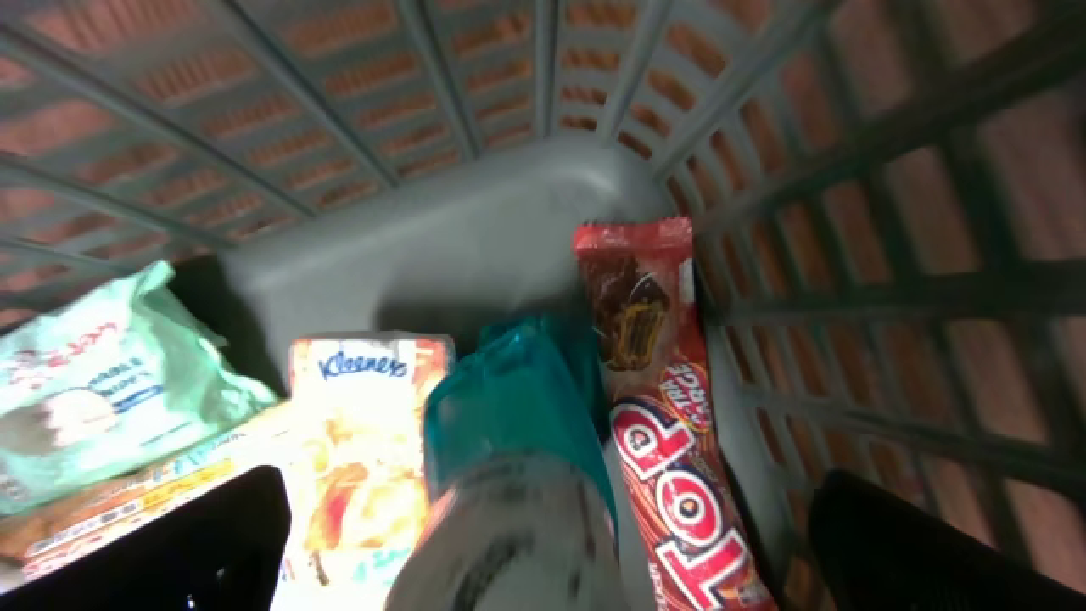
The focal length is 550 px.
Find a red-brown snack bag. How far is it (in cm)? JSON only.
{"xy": [635, 257], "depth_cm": 22.4}
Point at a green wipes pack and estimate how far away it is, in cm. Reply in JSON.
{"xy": [123, 389], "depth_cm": 20.5}
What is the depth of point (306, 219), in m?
0.223
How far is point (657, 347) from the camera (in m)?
0.226
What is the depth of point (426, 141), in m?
0.197
